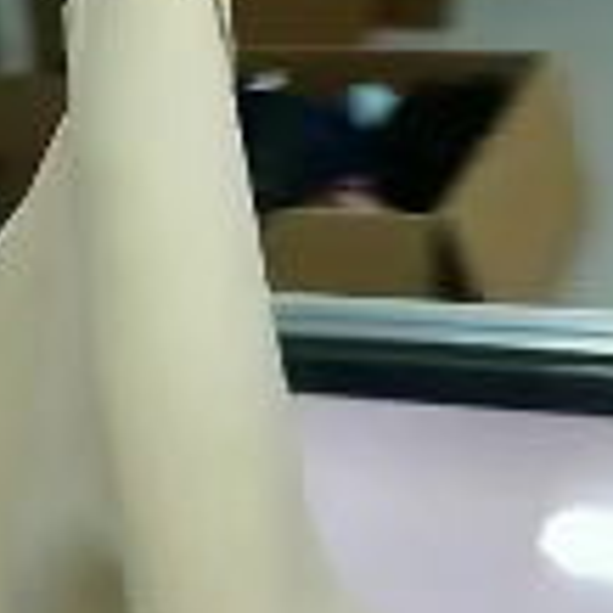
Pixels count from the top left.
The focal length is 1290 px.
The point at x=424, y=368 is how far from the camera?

approximately 67 cm

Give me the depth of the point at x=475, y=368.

approximately 66 cm

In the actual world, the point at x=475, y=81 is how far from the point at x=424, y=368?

approximately 40 cm

